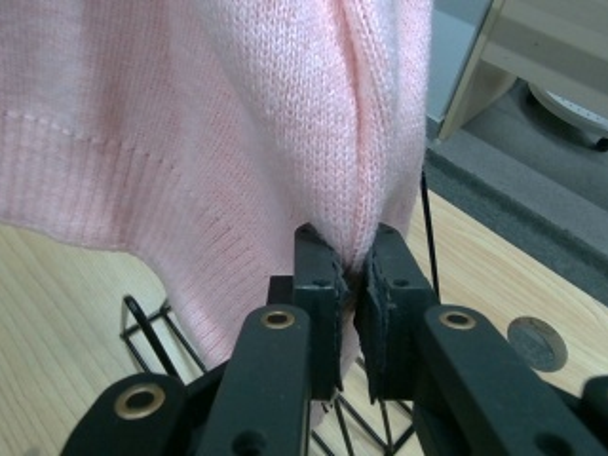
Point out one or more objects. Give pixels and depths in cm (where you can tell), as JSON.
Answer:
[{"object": "wire stand", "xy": [156, 335]}, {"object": "beanie", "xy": [192, 122], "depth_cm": 14.0}]

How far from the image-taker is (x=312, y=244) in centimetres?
9.3

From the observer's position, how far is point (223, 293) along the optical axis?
0.561 ft

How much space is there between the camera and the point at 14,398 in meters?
0.278

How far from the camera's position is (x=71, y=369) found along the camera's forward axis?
0.964ft

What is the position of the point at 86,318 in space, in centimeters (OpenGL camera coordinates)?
(-16.8, -7.0, -31.9)

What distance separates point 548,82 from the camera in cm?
115.5

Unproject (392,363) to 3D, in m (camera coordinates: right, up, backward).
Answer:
(0.017, -0.026, -0.079)

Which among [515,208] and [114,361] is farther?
[515,208]

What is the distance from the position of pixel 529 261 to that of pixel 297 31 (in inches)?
15.53

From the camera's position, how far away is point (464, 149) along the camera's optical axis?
146.5 centimetres

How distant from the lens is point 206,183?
153 mm

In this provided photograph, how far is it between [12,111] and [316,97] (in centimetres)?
13.4

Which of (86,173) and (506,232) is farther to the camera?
(506,232)

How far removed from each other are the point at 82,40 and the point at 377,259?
121 millimetres

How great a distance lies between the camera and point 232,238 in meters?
0.155

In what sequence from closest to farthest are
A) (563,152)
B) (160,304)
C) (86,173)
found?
(86,173) < (160,304) < (563,152)

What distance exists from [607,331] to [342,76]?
394 millimetres
